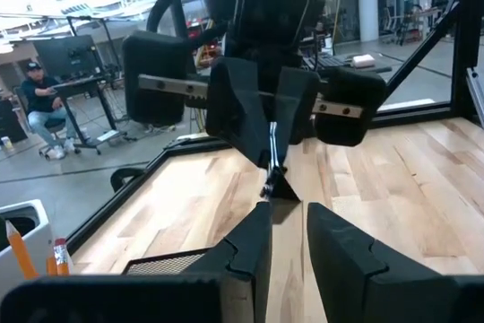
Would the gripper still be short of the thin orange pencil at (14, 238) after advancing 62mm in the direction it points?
Yes.
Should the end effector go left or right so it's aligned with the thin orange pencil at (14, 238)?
Left.
